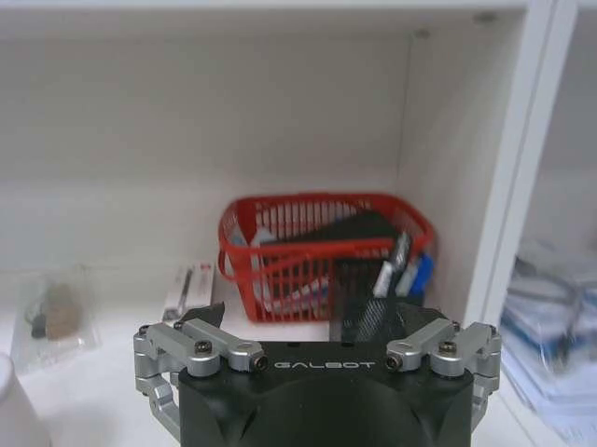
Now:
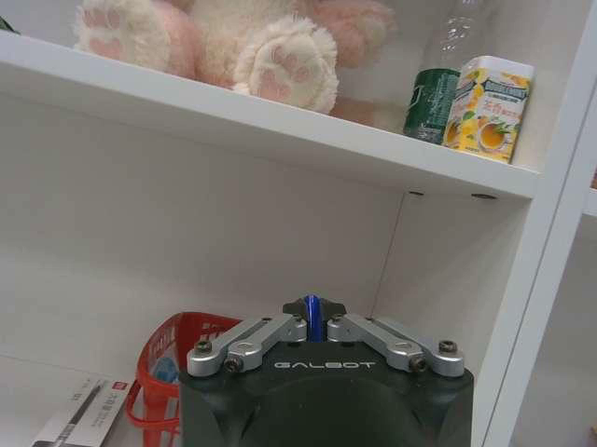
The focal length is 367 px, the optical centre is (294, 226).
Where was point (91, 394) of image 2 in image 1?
[188, 276]
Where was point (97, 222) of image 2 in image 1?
[139, 140]
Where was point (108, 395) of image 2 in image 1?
[200, 274]
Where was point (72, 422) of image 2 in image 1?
[183, 294]
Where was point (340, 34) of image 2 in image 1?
out of view
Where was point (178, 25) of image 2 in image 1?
out of view
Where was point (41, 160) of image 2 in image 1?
[71, 97]
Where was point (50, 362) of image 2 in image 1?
[145, 263]
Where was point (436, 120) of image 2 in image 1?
out of view
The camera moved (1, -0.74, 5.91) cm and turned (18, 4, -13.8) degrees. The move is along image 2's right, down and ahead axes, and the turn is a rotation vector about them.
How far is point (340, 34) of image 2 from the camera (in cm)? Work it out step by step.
Same point in image 1: out of view, so can't triangulate
Depth by eye ≈ 32.6 cm
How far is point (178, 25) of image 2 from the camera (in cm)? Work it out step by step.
Same point in image 1: out of view, so can't triangulate
Depth by eye ≈ 27.7 cm
